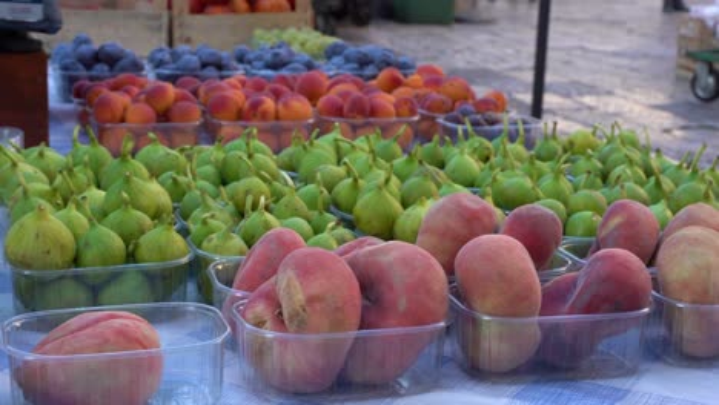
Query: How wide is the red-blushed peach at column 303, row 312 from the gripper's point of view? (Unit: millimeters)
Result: Maybe 91 millimeters.
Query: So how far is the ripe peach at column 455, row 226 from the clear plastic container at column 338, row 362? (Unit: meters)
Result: Approximately 0.194 meters.
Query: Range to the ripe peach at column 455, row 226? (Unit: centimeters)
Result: Looks like 138.1 centimeters.
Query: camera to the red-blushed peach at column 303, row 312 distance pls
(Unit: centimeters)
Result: Depth: 123.5 centimeters.
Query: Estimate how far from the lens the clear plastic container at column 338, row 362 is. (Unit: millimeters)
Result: Close to 1257 millimeters.
